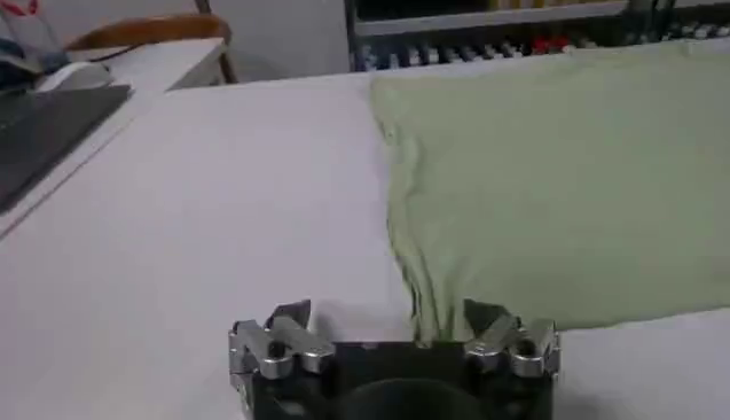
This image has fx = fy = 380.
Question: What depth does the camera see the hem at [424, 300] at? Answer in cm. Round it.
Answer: 23 centimetres

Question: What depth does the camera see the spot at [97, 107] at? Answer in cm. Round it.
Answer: 55 centimetres

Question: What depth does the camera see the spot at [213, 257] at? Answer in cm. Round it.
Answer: 28 centimetres

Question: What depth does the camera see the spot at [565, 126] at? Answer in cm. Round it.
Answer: 41 centimetres

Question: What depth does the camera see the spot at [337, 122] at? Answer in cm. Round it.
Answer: 46 centimetres

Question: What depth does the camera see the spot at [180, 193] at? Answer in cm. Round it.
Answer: 36 centimetres

